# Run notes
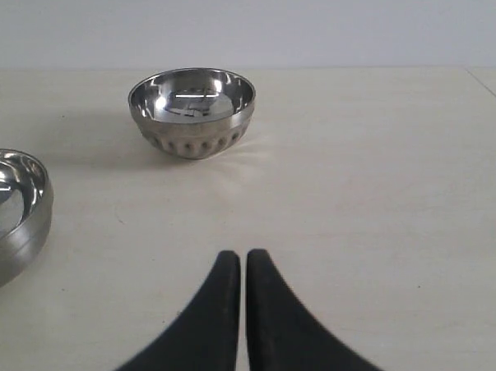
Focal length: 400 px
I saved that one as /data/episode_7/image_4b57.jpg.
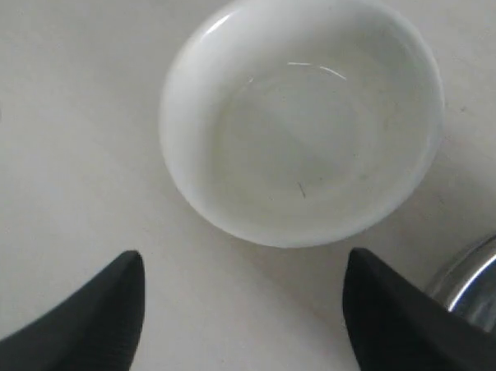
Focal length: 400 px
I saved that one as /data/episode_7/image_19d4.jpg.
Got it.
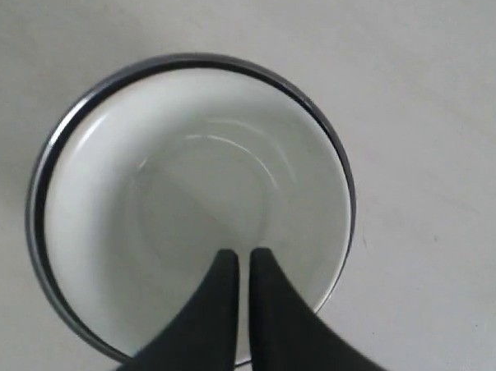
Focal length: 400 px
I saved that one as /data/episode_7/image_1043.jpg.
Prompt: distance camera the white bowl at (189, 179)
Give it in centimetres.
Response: ~24.0 centimeters

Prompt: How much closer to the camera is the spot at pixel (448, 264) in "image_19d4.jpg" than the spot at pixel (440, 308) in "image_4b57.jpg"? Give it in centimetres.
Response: 10.2 centimeters

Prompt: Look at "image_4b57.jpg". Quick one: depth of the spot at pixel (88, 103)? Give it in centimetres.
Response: ~56.2 centimeters

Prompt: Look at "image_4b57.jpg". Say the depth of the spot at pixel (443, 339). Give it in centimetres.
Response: ~28.6 centimeters

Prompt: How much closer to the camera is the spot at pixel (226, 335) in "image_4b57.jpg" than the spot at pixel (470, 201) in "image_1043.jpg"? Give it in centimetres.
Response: 20.2 centimeters

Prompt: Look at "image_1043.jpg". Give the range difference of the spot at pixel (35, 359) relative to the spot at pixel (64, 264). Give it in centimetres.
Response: ~5.8 centimeters

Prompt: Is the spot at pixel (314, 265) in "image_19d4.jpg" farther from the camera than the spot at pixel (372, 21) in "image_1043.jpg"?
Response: no

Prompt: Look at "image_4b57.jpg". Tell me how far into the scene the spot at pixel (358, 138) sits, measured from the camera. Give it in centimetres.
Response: ~49.1 centimeters

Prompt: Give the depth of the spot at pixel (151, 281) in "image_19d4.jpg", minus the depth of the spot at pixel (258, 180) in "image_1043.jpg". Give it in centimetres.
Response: -13.3 centimeters

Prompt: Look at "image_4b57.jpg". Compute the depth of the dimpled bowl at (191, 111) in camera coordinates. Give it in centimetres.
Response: ~46.2 centimeters

